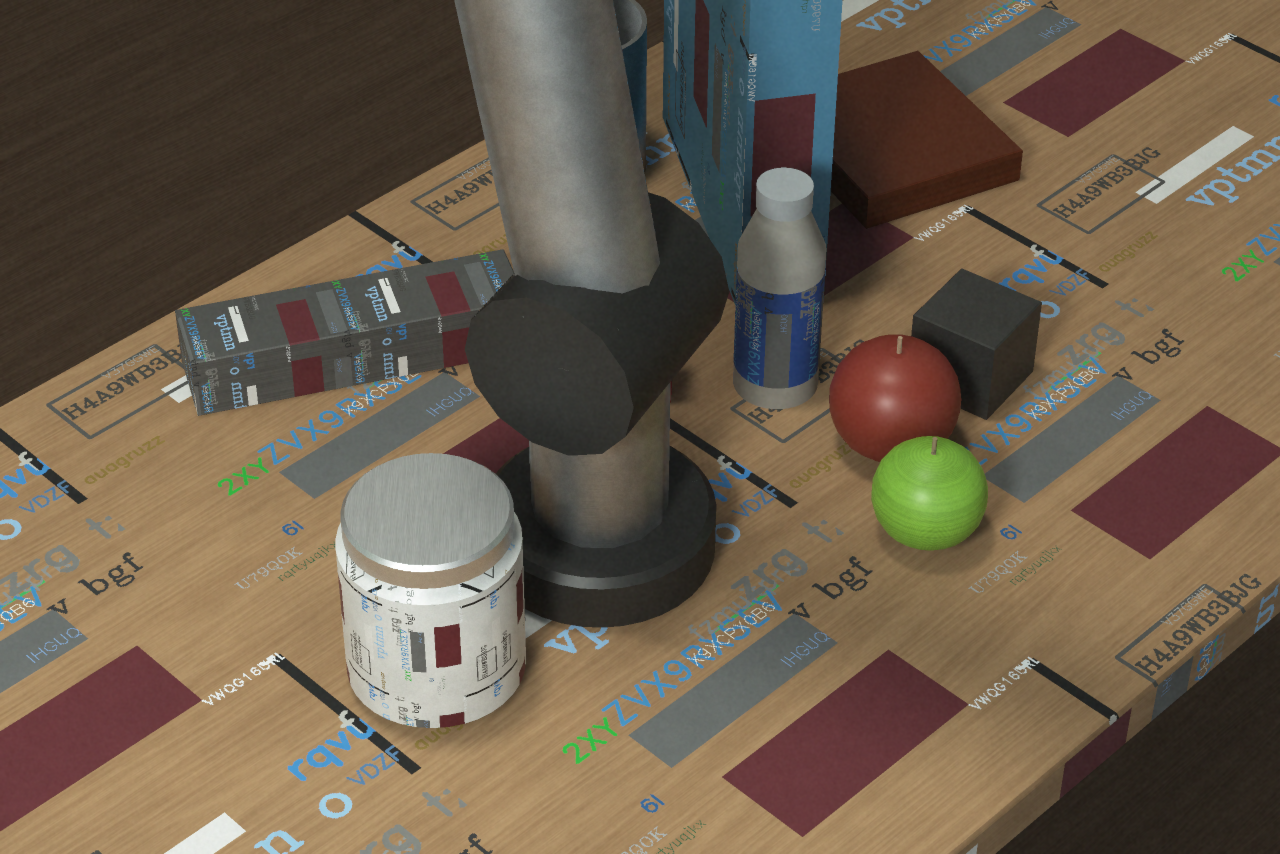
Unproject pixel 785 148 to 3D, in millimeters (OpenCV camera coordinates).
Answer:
(79, -152, 1523)

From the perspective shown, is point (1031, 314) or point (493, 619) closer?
point (493, 619)

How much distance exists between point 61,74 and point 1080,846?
5.126ft

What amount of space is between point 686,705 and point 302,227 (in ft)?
5.719

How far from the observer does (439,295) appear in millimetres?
1546

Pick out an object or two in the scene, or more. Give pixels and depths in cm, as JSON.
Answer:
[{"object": "box", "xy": [335, 332], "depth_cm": 152.2}]

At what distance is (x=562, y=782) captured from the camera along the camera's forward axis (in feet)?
4.362

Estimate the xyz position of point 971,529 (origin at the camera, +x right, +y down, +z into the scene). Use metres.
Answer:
(0.170, 0.053, 1.430)

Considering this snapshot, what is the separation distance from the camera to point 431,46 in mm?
3295

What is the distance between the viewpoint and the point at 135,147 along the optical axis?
3.139 m

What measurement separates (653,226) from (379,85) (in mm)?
1970

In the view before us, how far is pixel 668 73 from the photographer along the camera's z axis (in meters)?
1.702

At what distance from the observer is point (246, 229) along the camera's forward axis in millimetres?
3026

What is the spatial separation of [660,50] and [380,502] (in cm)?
57.5

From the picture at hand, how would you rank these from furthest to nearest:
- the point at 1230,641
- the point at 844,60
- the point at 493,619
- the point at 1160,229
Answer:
the point at 844,60 > the point at 1160,229 > the point at 1230,641 > the point at 493,619

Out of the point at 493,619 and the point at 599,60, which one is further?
the point at 493,619

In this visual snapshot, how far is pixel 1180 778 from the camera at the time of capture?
2.440 m

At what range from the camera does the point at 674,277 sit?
1.325m
